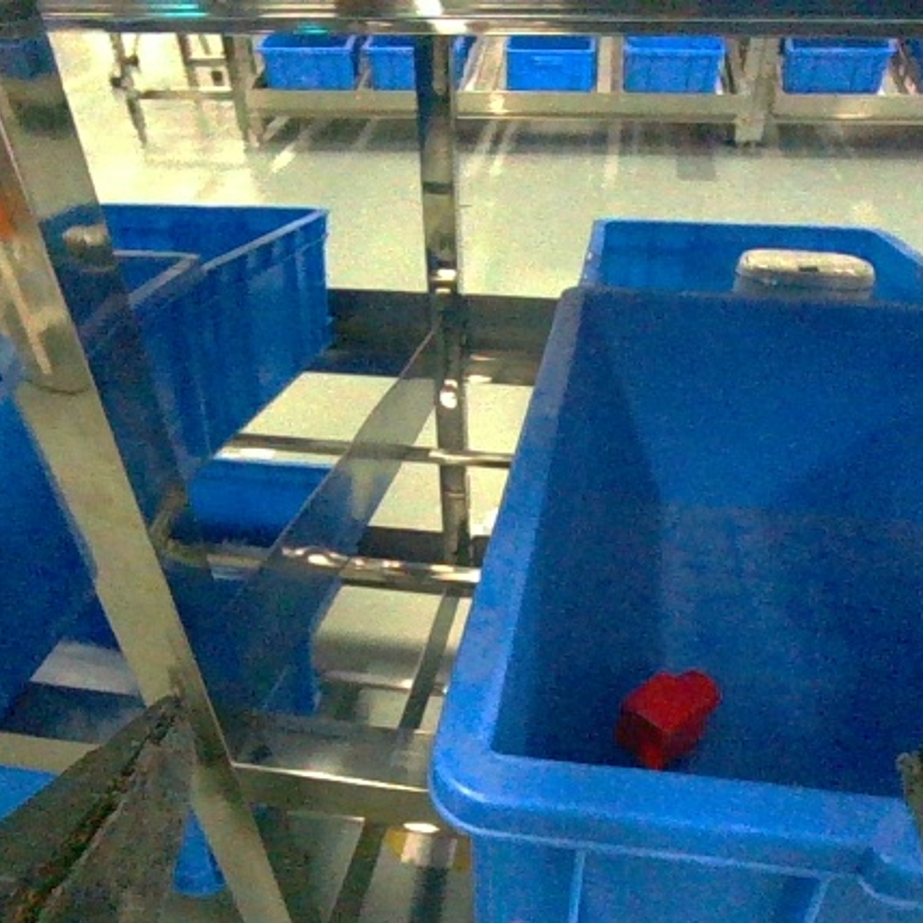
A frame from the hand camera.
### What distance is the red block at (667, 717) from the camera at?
0.45 m.

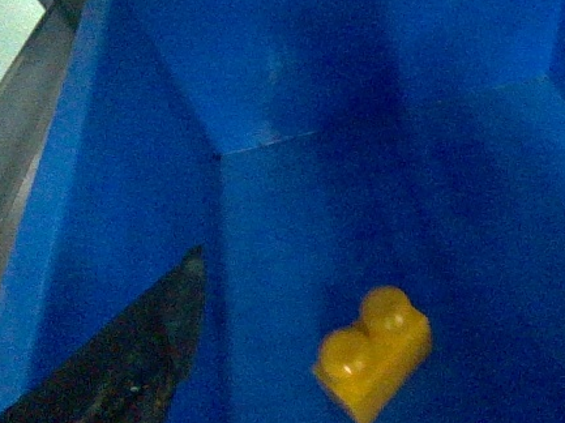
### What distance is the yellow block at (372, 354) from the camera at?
0.27 m.

